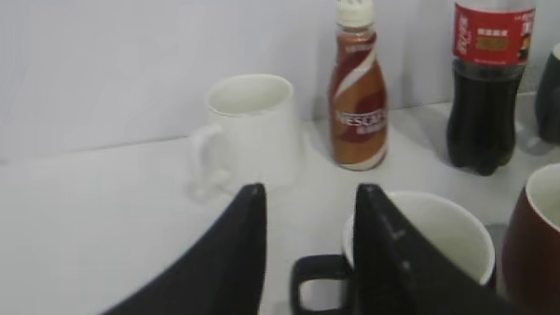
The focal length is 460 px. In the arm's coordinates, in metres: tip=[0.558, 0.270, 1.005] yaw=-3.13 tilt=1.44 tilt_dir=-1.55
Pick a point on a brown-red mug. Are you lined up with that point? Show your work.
Brown-red mug: pixel (550, 247)
Going straight down, the gripper lands: below the picture
Error right in the picture ≈ 0.131 m
Error up in the picture ≈ 0.095 m
Picture right, in the arm's axes = (cos(yaw), sin(yaw)) = (cos(-3.13), sin(-3.13)) = (-1.000, -0.012)
Picture up, in the arm's axes = (-sin(yaw), cos(yaw)) = (0.012, -1.000)
Move = error right * picture right + error up * picture up = 0.131 * (-1.000, -0.012) + 0.095 * (0.012, -1.000) = (-0.130, -0.097) m
Target = tip + move = (0.558, 0.270) + (-0.130, -0.097) = (0.428, 0.173) m
Length of the move = sqrt((-0.130)^2 + (-0.097)^2) = 0.162 m
Lined up (within 0.02 m)? 0.162 >= 0.02, so no
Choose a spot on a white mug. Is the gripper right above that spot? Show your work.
White mug: pixel (252, 142)
Going straight down, the gripper lands: below the picture
Error right in the picture ≈ -0.050 m
Error up in the picture ≈ 0.235 m
Picture right, in the arm's axes = (cos(yaw), sin(yaw)) = (cos(-3.13), sin(-3.13)) = (-1.000, -0.012)
Picture up, in the arm's axes = (-sin(yaw), cos(yaw)) = (0.012, -1.000)
Move = error right * picture right + error up * picture up = -0.050 * (-1.000, -0.012) + 0.235 * (0.012, -1.000) = (0.053, -0.234) m
Target = tip + move = (0.558, 0.270) + (0.053, -0.234) = (0.611, 0.036) m
Length of the move = sqrt(0.053^2 + (-0.234)^2) = 0.240 m
Lined up (within 0.02 m)? 0.240 >= 0.02, so no
